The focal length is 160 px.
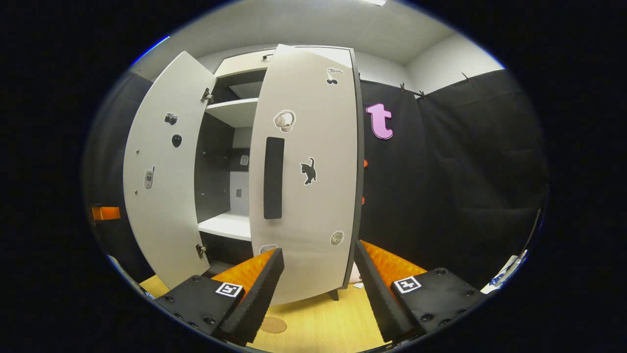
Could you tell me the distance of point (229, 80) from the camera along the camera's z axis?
1.339 ft

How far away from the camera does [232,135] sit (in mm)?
648

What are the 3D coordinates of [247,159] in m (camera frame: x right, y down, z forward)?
(-0.310, -0.109, 0.673)

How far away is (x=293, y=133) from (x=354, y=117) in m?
0.177

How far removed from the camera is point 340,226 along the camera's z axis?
0.380 metres

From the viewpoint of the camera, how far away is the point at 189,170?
0.351 metres

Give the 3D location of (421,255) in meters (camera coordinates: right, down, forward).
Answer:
(0.748, 0.599, 0.781)

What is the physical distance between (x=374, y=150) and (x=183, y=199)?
37.76 inches

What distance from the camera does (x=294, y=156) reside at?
34.8cm

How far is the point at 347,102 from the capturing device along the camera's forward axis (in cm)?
37.9

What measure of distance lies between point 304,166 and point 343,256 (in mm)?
297

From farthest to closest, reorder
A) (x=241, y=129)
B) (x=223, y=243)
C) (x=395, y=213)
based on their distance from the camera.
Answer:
(x=395, y=213) > (x=241, y=129) > (x=223, y=243)

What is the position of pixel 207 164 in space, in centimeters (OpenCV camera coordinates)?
(-38.1, -6.4, 46.0)

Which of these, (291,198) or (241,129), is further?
(241,129)

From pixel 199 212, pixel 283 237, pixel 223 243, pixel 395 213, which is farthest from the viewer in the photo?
pixel 395 213

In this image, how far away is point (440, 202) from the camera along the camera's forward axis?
2.432ft

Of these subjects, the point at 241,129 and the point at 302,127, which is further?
the point at 241,129

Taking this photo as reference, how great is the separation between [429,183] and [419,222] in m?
0.312

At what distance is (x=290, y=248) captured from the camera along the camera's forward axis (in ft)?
1.133

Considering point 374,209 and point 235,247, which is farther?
point 374,209

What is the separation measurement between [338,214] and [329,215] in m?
0.022

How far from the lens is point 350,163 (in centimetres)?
38.2
